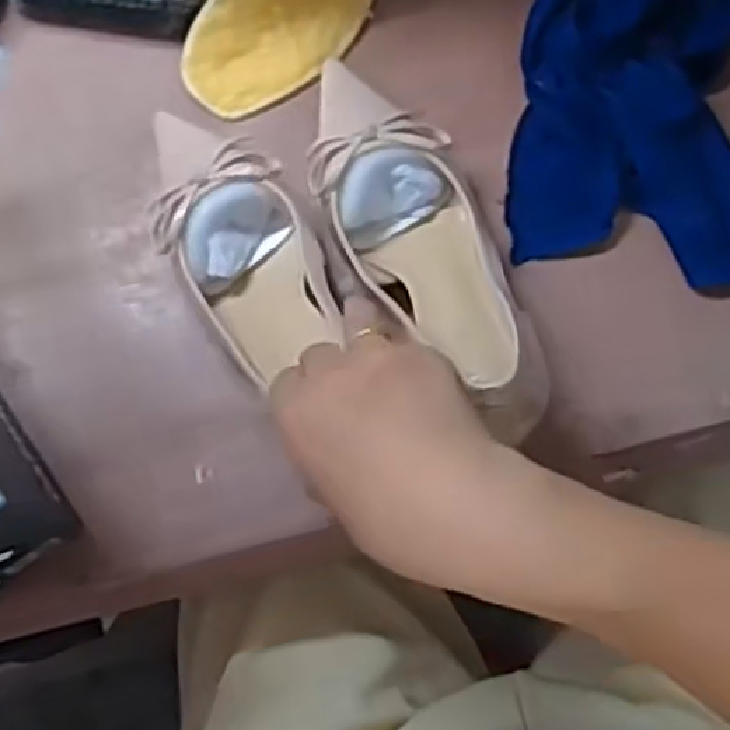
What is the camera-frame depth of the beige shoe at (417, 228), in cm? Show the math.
Opposite edges: (330, 62), (490, 395)
Actual size across the view ≈ 18.7 cm
Size in pixels = sqrt((490 - 330)^2 + (395 - 62)^2) = 369 px
Focal length ≈ 1000 px
Depth = focal length * actual size / size in pixels = 1000 * 18.7 / 369 = 50.7 cm
